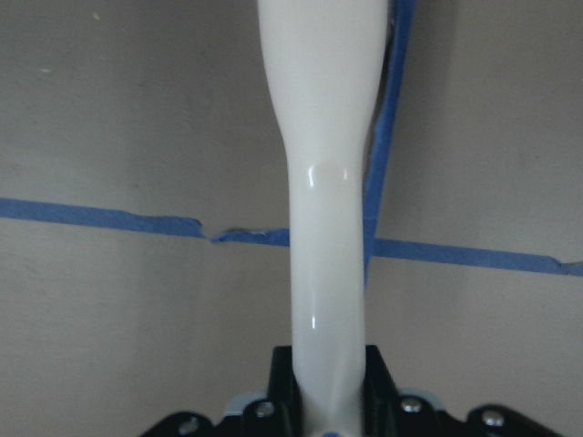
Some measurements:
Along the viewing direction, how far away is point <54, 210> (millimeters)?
approx. 209 millimeters

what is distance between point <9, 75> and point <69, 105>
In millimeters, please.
approx. 28 millimeters

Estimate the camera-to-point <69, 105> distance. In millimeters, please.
approx. 194 millimeters

